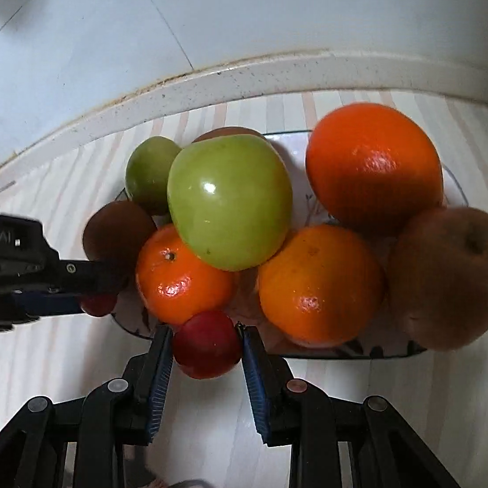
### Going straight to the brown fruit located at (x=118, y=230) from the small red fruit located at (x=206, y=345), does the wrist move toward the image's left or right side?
left

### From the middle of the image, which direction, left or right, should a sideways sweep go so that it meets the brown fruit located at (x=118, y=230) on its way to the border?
left

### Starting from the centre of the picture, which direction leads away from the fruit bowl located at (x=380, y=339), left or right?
left

